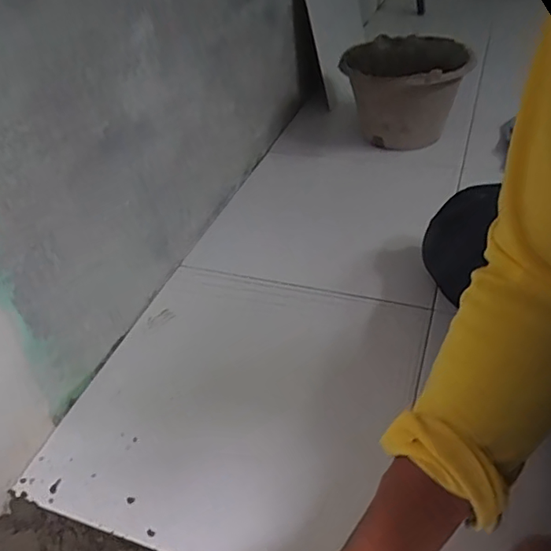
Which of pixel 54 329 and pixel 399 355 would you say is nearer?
pixel 54 329

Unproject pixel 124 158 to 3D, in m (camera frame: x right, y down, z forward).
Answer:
(-0.190, -0.147, 0.660)

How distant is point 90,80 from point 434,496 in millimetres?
528

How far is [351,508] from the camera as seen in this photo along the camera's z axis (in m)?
0.517

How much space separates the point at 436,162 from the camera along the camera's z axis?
4.180ft

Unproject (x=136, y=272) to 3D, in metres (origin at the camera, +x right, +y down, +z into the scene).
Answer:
(-0.196, -0.004, 0.737)

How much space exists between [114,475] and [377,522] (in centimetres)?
33.0

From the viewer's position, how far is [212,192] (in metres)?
0.908

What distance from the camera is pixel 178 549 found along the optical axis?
1.645ft

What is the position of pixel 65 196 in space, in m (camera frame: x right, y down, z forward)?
(-0.235, -0.089, 0.586)

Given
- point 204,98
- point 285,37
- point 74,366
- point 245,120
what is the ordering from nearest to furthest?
1. point 74,366
2. point 204,98
3. point 245,120
4. point 285,37

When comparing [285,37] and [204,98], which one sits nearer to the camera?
[204,98]

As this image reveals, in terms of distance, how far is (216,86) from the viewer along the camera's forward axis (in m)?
0.867

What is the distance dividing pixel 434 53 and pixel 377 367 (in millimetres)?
732

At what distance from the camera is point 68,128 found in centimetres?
57.2

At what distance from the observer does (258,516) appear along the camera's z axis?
20.56 inches

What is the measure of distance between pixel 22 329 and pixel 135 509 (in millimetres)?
223

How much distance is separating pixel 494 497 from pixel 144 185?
55.4 cm

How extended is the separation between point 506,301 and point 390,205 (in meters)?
0.876

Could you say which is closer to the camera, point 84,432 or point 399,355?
point 84,432

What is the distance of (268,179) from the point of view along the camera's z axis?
1.068m

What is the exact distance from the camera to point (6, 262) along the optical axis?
519 millimetres

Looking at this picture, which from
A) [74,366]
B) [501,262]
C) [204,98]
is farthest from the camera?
[204,98]
